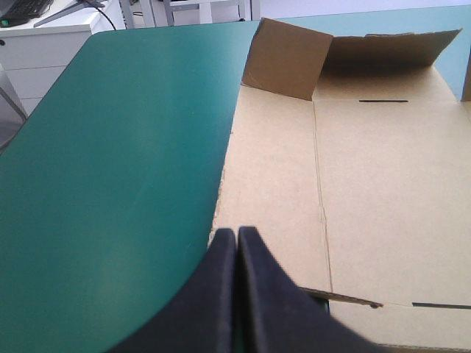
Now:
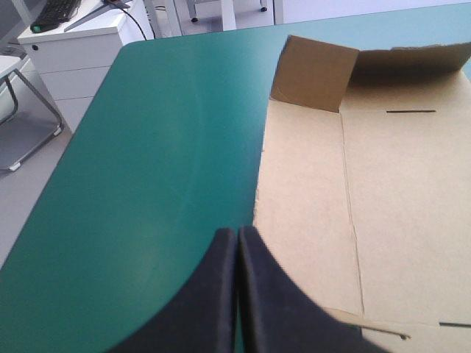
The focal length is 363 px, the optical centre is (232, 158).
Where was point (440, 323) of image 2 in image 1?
[413, 304]
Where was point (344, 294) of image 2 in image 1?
[312, 275]
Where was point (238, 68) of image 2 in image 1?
[211, 57]
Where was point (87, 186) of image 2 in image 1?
[39, 165]
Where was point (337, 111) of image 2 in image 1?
[310, 99]
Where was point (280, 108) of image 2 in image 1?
[251, 93]
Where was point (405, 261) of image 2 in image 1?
[376, 242]
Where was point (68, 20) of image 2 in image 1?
[39, 16]
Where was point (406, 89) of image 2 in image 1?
[378, 81]
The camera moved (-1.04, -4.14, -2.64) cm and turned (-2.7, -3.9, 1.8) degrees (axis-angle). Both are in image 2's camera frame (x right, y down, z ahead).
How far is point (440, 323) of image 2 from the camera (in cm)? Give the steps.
In image 1: (413, 304)
Lens distortion: small
Without the rotation = (413, 304) rotated by (2.7, 3.9, -1.8) degrees = (446, 283)
Parallax in y = 283 - 323 = -40 px
Pixels from centre = 283 - 158 = 125 px
Depth = (focal length · move down - pixels from centre · move ahead) / parallax = (363 · (-4.14) - 125 · (-2.64)) / (-40) = (-1502.82 - (-330)) / (-40) = -1172.82 / (-40) = 29.3 cm
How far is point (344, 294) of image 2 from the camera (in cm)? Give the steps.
In image 1: (312, 275)
Lens distortion: small
Without the rotation = (312, 275) rotated by (2.7, 3.9, -1.8) degrees = (340, 255)
Parallax in y = 255 - 294 = -39 px
Pixels from centre = 255 - 158 = 97 px
Depth = (focal length · move down - pixels from centre · move ahead) / parallax = (363 · (-4.14) - 97 · (-2.64)) / (-39) = (-1502.82 - (-256.08)) / (-39) = -1246.74 / (-39) = 32.0 cm
